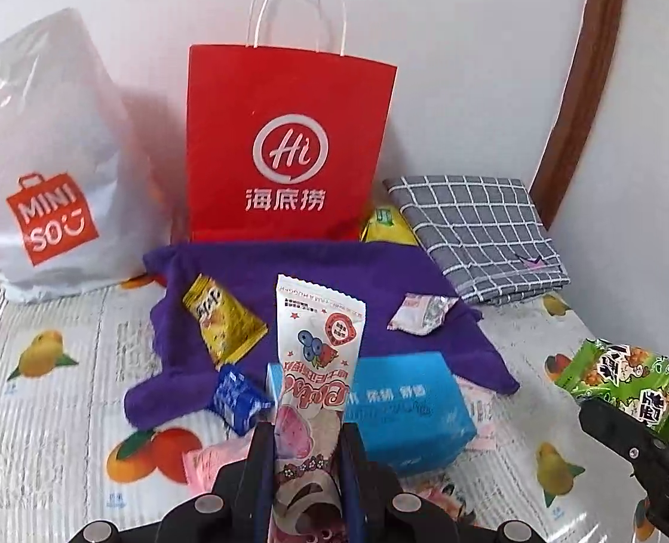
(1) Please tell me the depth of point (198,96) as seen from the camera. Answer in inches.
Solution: 12.8 in
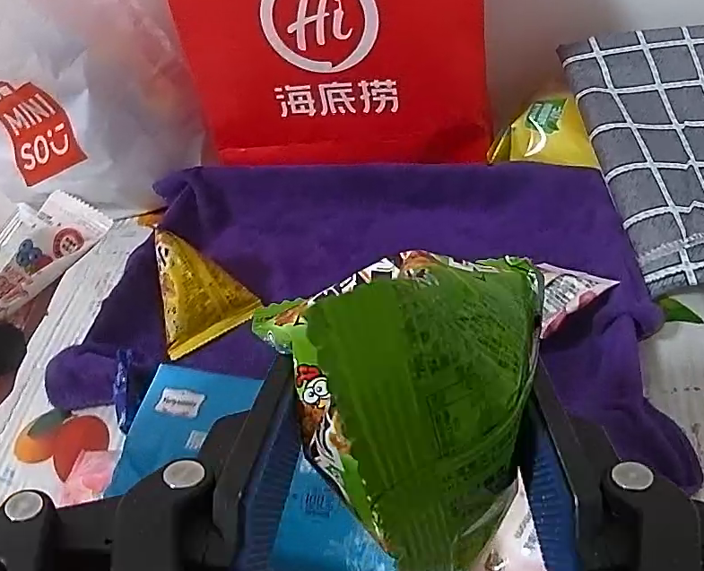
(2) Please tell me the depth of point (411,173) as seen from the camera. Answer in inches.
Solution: 16.0 in
